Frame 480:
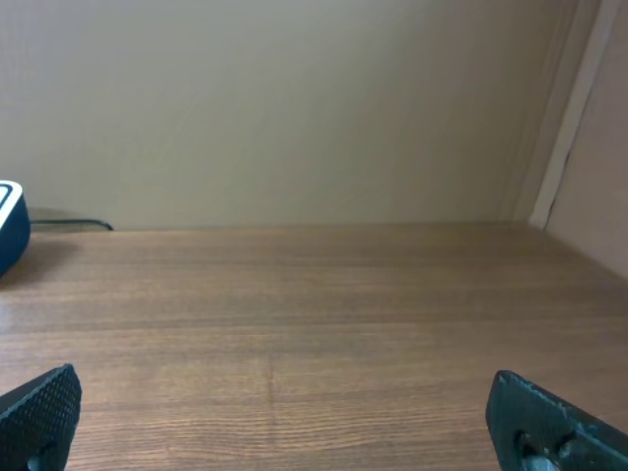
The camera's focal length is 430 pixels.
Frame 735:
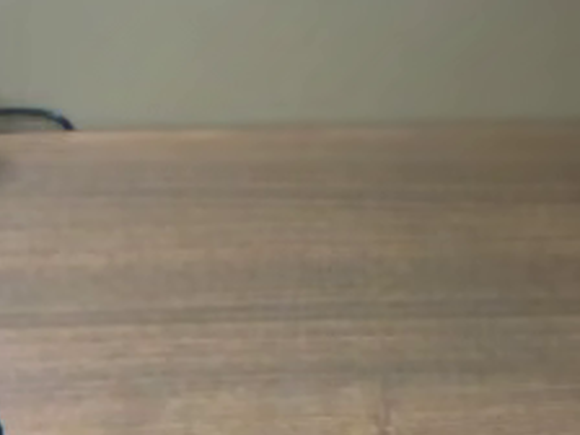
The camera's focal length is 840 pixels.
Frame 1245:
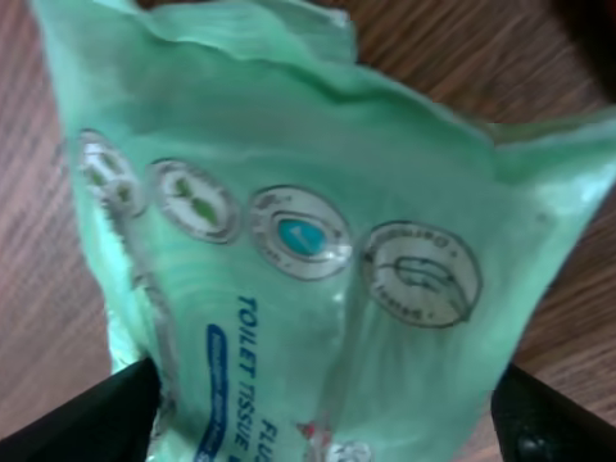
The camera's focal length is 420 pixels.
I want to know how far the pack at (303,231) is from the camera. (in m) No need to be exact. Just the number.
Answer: 0.07
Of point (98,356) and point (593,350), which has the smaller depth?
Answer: point (593,350)
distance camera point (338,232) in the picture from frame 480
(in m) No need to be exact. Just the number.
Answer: 0.66
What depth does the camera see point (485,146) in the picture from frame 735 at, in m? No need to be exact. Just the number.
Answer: 0.61
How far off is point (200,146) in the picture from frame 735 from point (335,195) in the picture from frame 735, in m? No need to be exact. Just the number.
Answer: 0.12
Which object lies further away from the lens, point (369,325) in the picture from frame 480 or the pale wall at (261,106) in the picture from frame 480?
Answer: pale wall at (261,106) in the picture from frame 480
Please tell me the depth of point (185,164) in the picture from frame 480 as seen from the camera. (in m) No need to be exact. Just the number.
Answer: 0.59
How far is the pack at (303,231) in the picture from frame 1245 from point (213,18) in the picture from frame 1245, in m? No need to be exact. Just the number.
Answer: 0.04
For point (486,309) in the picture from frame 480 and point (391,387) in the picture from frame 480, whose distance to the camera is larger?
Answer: point (486,309) in the picture from frame 480
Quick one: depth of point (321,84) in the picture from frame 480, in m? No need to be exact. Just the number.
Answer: 0.58
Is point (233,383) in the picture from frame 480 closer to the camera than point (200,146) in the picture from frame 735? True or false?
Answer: True
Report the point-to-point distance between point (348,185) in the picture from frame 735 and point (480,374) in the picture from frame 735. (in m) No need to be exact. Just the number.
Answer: 0.20
